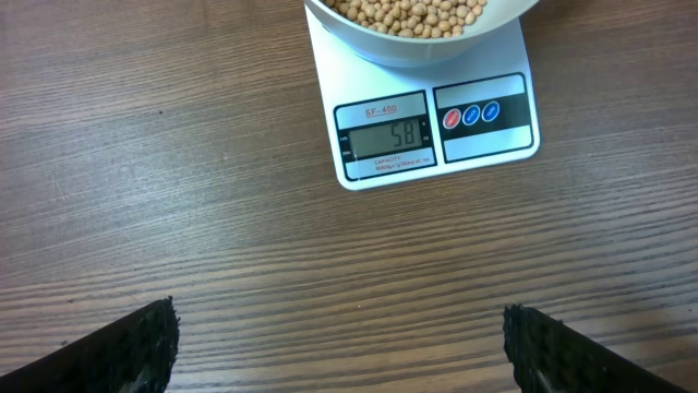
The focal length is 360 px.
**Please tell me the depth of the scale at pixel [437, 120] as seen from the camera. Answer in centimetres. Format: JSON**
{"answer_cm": 25.7}

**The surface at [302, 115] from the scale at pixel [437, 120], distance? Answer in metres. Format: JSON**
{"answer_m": 0.103}

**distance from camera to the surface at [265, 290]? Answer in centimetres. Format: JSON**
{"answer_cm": 27.3}

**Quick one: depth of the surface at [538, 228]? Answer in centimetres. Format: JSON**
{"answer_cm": 27.2}

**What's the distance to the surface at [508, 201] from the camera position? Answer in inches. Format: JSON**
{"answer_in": 10.8}

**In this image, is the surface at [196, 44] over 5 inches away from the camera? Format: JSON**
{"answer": true}

